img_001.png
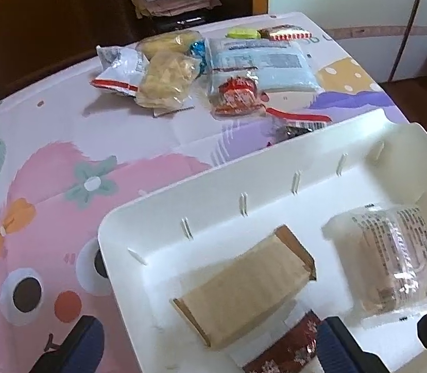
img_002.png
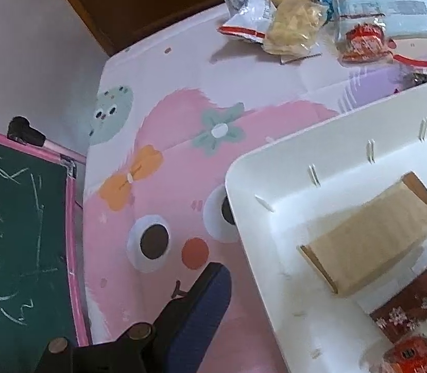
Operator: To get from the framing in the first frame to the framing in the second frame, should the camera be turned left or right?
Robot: left
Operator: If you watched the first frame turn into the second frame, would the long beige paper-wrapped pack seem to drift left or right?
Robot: right
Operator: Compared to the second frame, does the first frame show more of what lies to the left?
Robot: no
